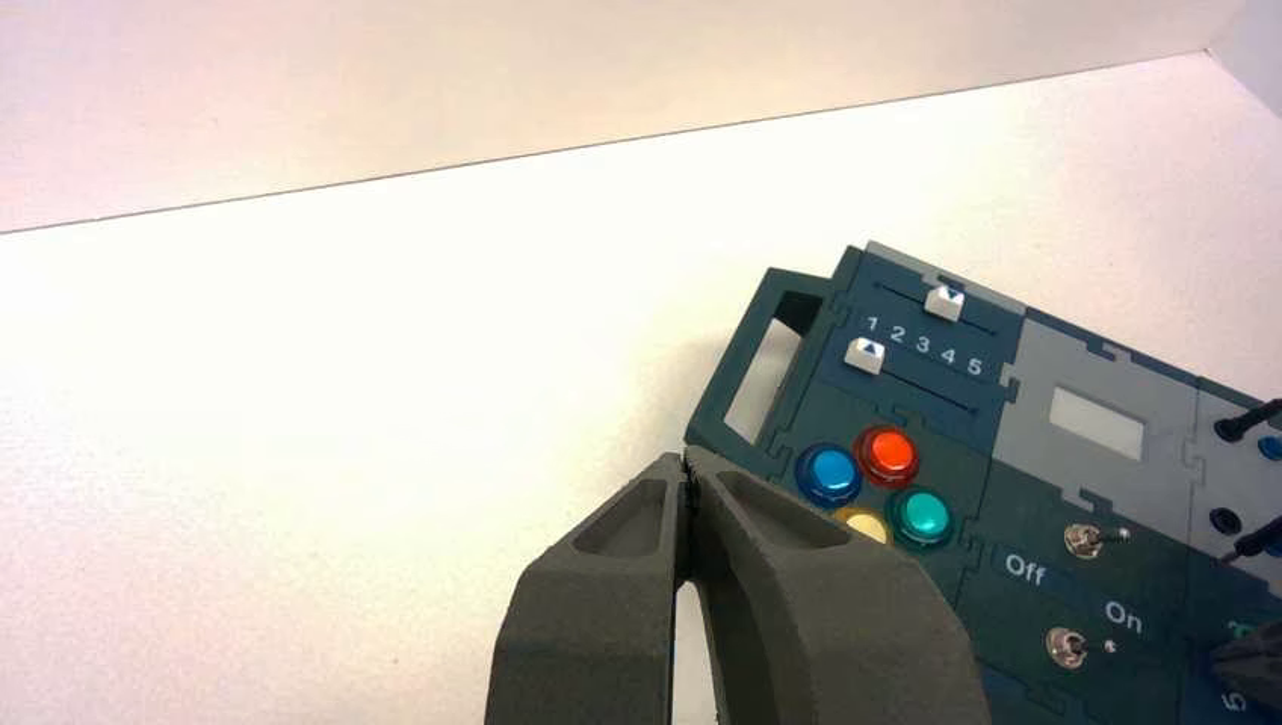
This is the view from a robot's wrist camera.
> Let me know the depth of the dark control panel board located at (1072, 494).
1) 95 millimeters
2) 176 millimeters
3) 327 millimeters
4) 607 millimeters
3)
